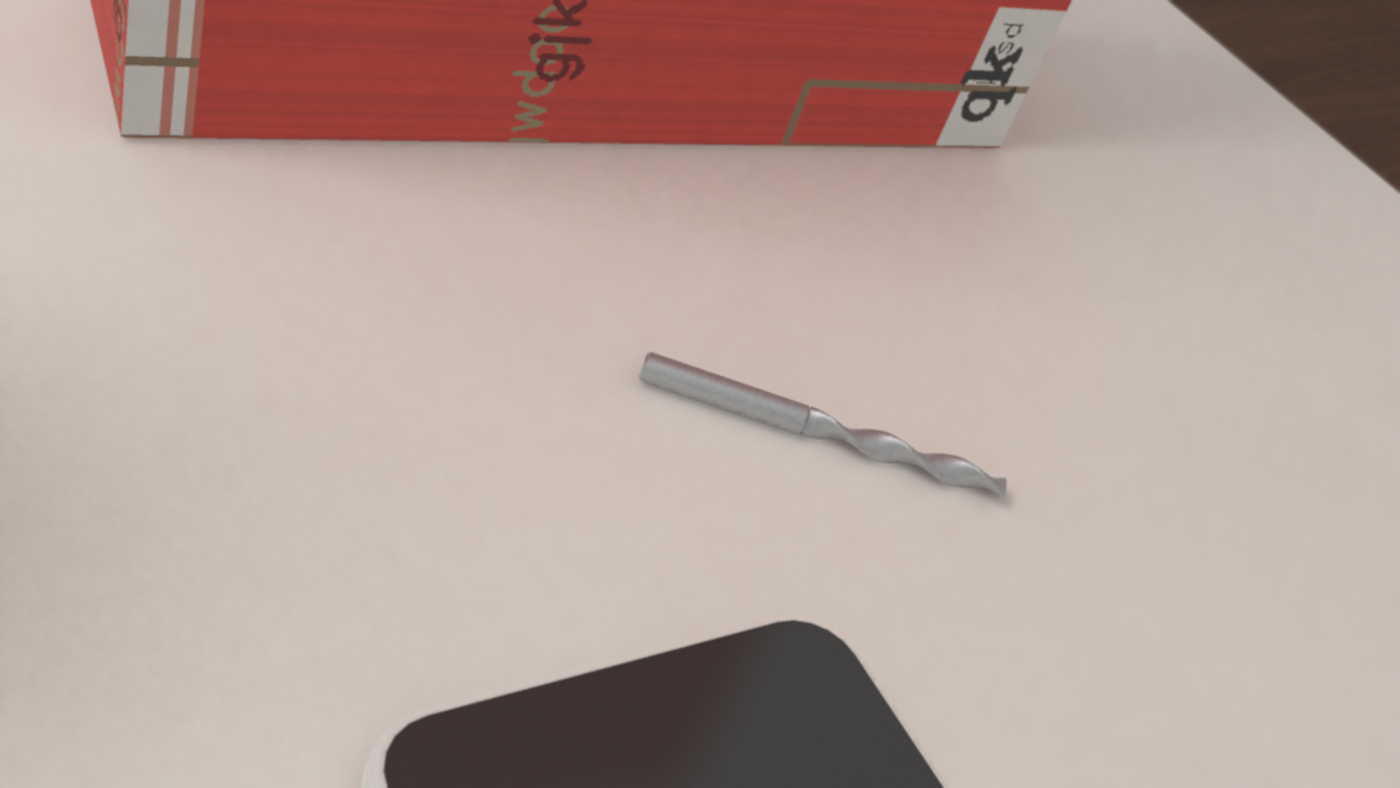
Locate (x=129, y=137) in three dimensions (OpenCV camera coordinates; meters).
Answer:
(-0.102, -0.046, 0.289)

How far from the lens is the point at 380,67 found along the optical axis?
297 mm

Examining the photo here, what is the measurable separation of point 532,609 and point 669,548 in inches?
1.06

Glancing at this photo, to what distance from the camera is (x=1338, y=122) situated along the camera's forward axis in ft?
7.503

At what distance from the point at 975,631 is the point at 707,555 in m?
0.045

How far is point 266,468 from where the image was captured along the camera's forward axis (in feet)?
0.795

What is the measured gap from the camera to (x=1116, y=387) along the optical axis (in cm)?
32.0

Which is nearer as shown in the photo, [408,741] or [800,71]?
[408,741]

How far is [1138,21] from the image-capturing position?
1.478ft

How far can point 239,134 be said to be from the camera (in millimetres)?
296

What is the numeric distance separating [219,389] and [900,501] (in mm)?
114

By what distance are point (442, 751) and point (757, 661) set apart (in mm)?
49

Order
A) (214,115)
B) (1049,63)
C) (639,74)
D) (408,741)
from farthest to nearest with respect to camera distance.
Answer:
1. (1049,63)
2. (639,74)
3. (214,115)
4. (408,741)

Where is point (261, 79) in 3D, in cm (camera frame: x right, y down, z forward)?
(-7.9, -5.7, 29.0)

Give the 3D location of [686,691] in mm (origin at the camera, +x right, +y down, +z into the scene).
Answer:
(-2, 41, 224)

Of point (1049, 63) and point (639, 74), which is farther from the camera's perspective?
point (1049, 63)

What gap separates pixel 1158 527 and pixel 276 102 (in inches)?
7.01

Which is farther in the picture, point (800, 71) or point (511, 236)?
point (800, 71)

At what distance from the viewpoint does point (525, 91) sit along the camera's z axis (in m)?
0.313

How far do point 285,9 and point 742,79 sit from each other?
0.095 m

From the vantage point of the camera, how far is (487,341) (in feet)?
0.908

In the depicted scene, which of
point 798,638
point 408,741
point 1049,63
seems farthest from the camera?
point 1049,63

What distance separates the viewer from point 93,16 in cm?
31.3
